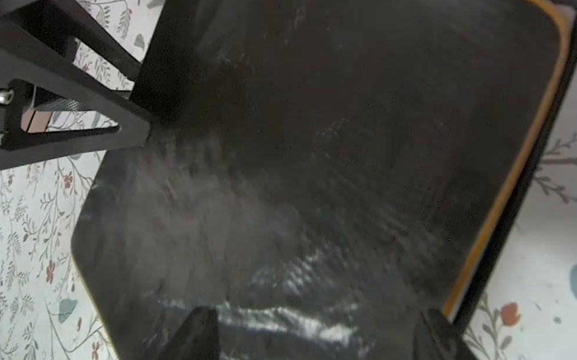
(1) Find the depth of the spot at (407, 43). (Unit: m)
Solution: 0.130 metres.
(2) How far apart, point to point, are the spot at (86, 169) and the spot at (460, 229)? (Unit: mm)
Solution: 346 millimetres.
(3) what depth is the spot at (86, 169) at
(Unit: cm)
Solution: 37.2 centimetres.
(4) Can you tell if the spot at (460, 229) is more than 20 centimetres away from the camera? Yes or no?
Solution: No.
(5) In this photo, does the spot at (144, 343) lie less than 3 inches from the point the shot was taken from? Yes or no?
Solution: No.
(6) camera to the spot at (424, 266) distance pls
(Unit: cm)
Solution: 12.2 centimetres.
